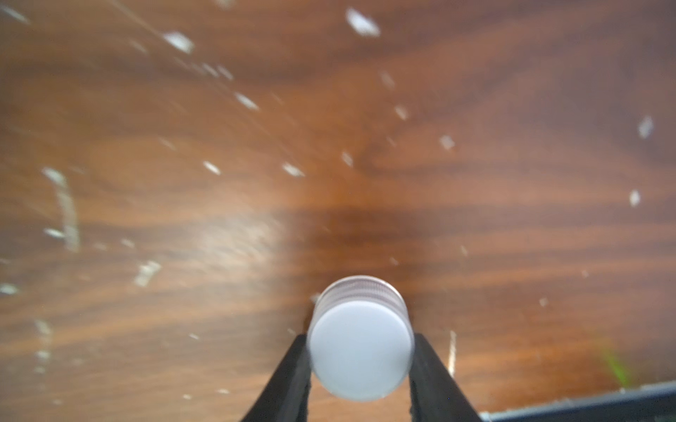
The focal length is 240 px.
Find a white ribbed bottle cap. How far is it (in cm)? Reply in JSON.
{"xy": [360, 333], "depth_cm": 8.2}
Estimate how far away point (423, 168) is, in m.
0.084
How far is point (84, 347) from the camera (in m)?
0.096
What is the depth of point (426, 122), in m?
0.079
